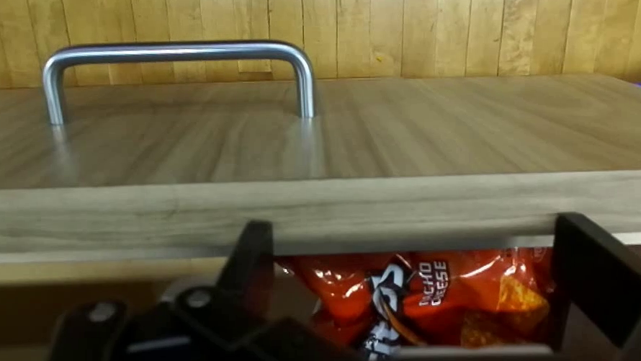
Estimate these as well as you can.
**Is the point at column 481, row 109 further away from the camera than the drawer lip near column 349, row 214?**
yes

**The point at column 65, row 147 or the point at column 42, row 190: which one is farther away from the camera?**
the point at column 65, row 147

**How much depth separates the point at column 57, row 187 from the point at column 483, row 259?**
about 7.1 cm

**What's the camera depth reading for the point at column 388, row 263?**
about 22.2 cm

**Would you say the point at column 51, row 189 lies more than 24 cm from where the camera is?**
no

